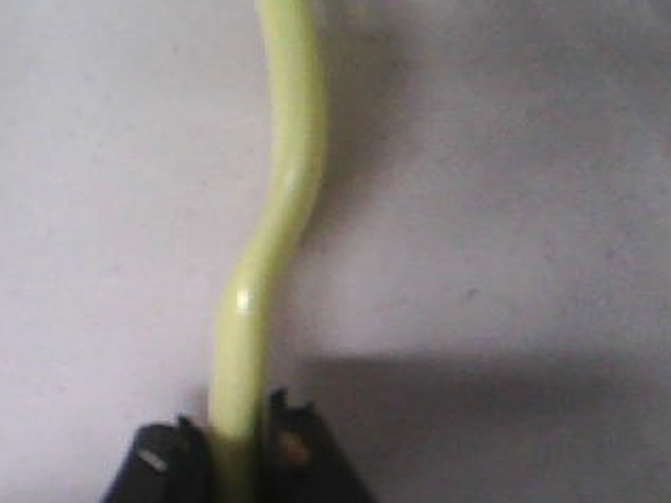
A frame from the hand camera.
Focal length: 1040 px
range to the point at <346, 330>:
137 mm
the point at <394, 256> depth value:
137 mm
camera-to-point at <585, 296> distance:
136 mm
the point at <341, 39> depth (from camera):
140 mm
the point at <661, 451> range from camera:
133 mm
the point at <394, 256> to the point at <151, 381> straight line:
36 mm
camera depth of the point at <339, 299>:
137 mm
